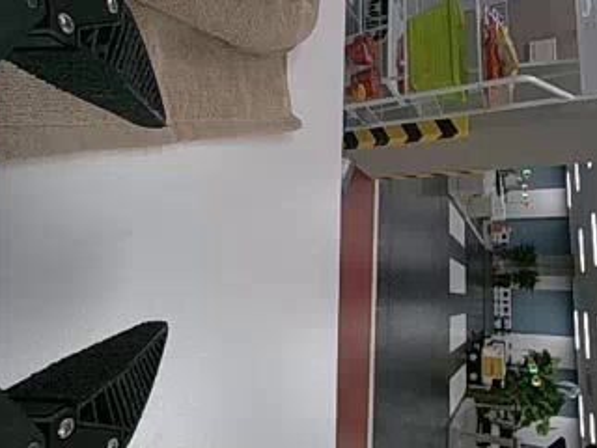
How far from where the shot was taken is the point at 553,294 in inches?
448.62

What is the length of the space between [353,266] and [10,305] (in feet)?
8.539

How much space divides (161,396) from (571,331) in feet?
45.033

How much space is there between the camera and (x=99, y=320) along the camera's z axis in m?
0.244

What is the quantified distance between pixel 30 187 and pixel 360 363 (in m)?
2.826

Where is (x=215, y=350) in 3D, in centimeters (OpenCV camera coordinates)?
(-6.5, 10.0, 32.8)

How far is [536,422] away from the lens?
7348 millimetres

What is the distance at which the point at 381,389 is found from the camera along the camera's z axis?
3200 mm

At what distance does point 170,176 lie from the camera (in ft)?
0.964

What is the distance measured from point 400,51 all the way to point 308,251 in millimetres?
1917

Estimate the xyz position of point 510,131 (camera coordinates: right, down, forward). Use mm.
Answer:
(1139, -497, 2096)

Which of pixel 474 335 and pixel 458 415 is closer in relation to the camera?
pixel 458 415

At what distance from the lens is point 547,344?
1126.7cm

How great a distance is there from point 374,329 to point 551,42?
85.42 inches

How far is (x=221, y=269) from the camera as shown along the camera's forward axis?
0.337m

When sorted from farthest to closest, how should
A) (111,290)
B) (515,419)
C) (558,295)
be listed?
(558,295) > (515,419) > (111,290)

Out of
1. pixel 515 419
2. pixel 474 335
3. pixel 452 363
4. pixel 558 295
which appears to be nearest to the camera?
pixel 452 363

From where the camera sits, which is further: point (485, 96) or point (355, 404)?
point (355, 404)

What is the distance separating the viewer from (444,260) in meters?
5.990

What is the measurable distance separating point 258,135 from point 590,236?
36.929 feet

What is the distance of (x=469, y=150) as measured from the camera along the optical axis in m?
2.387

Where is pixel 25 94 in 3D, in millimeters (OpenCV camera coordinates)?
(-134, -64, 207)
